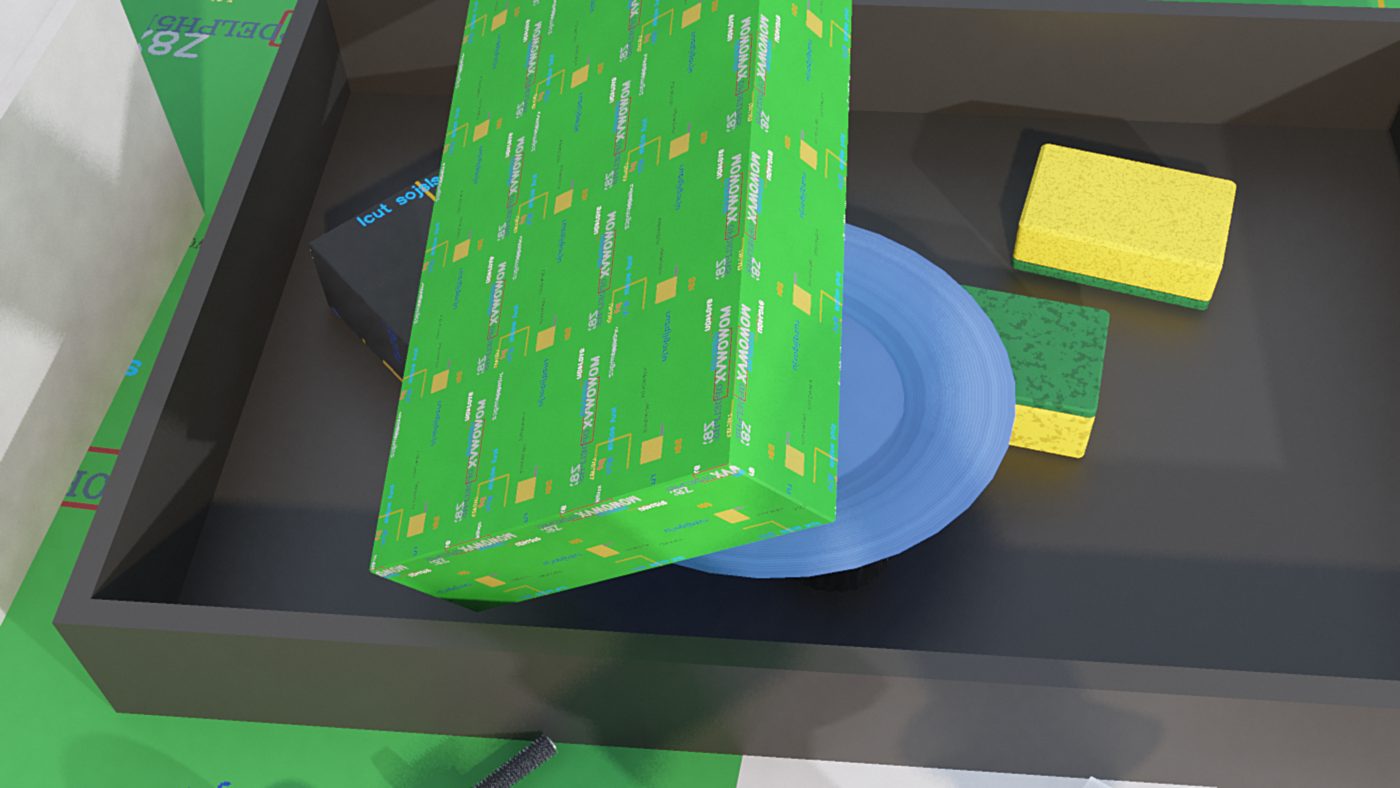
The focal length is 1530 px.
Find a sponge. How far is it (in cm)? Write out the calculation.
Pixel: (1125, 226)
Opposite edges: (1024, 206), (1224, 247)
Span in pixels = sqrt((1224 - 1024)^2 + (247 - 206)^2) = 204 px
Actual span: about 9.7 cm
Depth = focal length * actual span / span in pixels = 1530 * 9.7 / 204 = 72.7 cm
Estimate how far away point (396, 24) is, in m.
0.833
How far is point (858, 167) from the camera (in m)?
0.825
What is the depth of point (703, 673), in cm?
56.7
